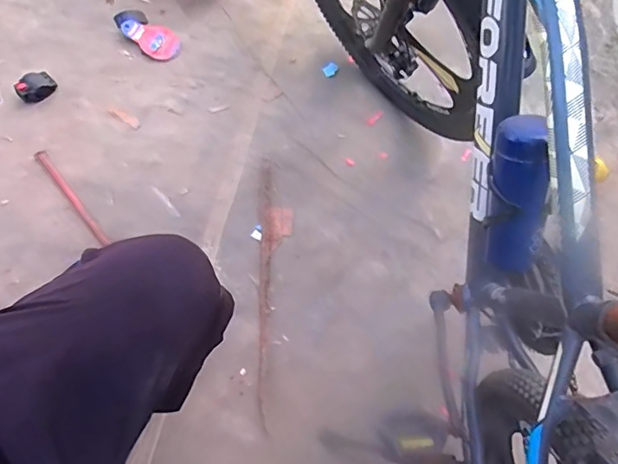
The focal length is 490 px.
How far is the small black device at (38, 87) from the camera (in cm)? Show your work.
Edges: (21, 99), (48, 74)
True size ≈ 7.4 cm
Size in pixels = √((48 - 21)² + (99 - 74)²) = 37 px
Depth = focal length · true size / size in pixels = 490 · 7.4 / 37 = 98.0 cm
